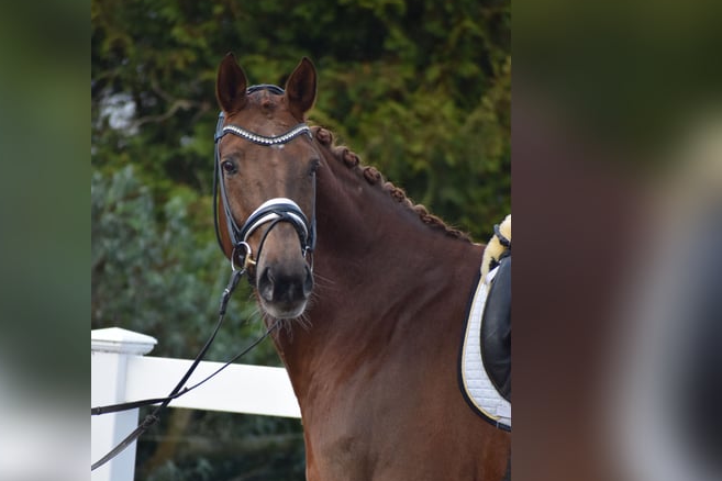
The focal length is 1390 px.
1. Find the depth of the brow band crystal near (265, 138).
11ft.
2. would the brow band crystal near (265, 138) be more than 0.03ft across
Yes.
